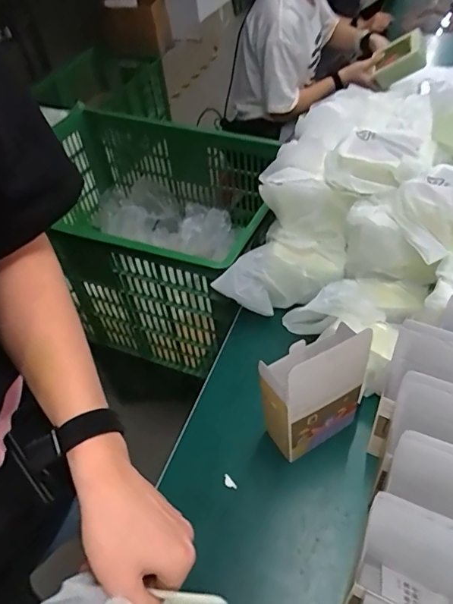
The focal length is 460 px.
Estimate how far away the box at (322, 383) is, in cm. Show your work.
Edge pixels: (370, 329), (289, 461)
Physical size ≈ 20.9 cm
Apparent size = √((370 − 289)² + (461 − 329)²) = 155 px
Distance = focal length × physical size / apparent size = 460 × 20.9 / 155 = 62.0 cm
